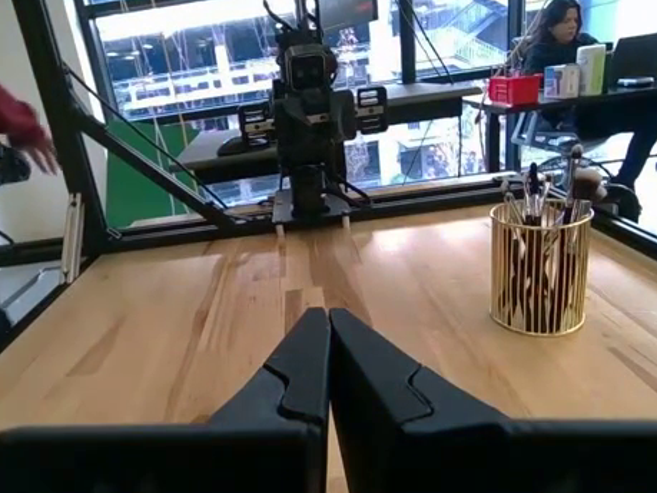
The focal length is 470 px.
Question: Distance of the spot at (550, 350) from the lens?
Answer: 404 millimetres

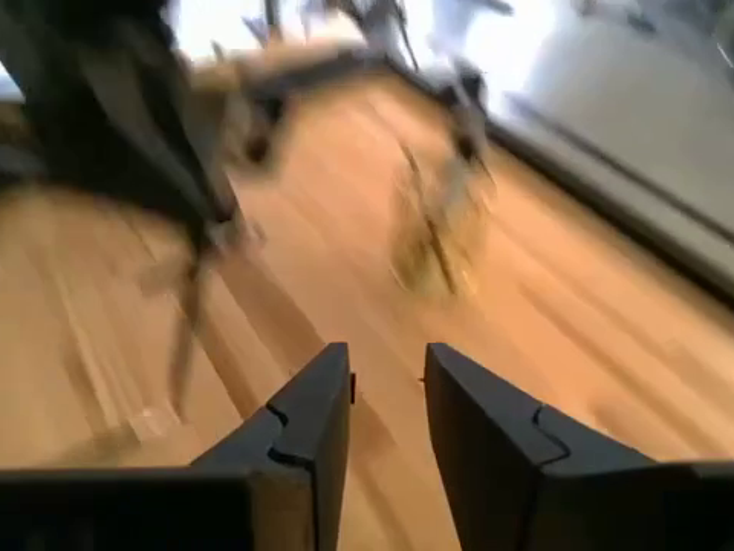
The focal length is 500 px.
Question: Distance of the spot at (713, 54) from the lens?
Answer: 2564 millimetres

